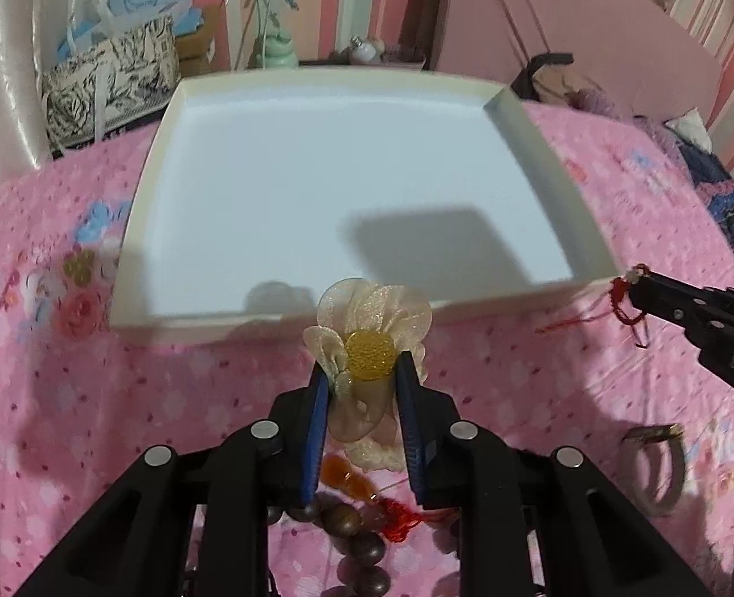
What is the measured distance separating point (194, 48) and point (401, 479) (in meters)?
0.70

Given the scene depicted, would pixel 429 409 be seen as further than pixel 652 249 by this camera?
No

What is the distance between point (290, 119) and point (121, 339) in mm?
222

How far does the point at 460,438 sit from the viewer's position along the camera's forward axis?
0.245ft

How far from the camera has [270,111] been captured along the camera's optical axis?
27.5 cm

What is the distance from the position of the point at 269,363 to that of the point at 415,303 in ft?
0.31

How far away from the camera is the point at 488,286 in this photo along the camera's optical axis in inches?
8.92

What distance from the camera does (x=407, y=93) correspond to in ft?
0.99

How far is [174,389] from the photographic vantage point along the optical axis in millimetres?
168

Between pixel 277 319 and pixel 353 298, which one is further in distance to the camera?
pixel 277 319

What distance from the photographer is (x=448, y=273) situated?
8.91 inches

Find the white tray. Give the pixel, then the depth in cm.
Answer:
(304, 188), 24.1 cm

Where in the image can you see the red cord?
(616, 300)

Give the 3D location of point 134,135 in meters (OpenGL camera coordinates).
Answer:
(-0.213, 0.145, -0.245)

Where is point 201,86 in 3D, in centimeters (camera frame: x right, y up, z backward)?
(-14.9, 19.0, -25.0)

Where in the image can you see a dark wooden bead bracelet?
[356,548]

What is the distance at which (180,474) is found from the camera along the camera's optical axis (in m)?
0.06

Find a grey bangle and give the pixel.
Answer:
(657,462)

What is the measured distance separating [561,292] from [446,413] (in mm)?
157

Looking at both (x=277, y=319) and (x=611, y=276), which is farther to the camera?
(x=611, y=276)

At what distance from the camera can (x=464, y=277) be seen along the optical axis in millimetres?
227
